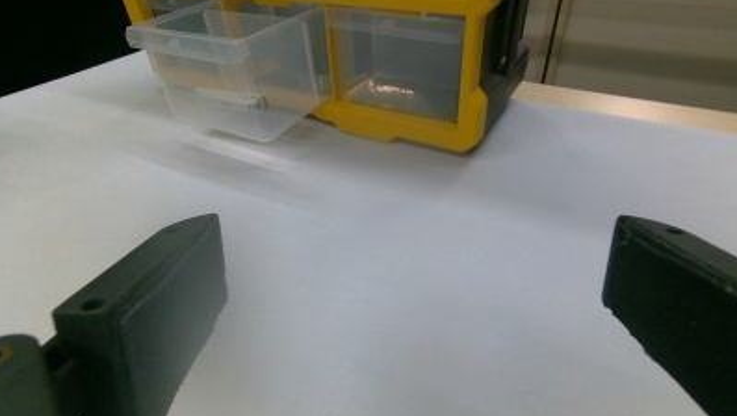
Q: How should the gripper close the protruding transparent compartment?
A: Push its front gently and straight inward.
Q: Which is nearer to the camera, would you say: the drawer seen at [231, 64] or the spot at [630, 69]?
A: drawer seen at [231, 64]
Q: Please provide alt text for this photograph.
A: Two dark gripper fingers extend over a white surface facing a yellow-framed storage unit with clear drawers, one of which is open.
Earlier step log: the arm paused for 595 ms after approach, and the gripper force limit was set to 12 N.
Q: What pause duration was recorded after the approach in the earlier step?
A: 595 ms.
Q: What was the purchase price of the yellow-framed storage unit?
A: The purchase price cannot be determined from the photo.
